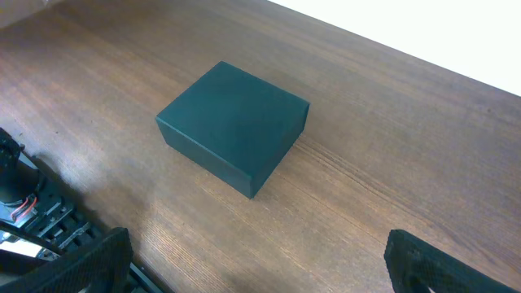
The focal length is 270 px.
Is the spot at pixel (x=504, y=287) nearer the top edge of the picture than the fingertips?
no

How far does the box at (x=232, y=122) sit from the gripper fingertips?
approx. 36.0 centimeters

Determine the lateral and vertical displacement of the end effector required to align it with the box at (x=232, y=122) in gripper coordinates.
left 4.6 centimeters, down 7.8 centimeters

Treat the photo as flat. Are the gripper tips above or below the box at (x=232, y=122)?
below

